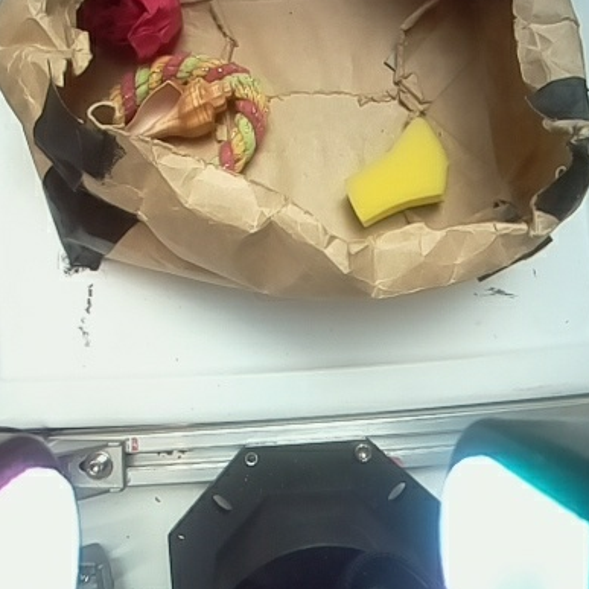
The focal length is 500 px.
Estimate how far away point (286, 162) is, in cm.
30.1
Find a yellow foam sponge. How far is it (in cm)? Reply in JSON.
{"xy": [407, 178], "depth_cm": 26.6}
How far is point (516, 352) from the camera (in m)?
0.280
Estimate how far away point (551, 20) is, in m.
0.189
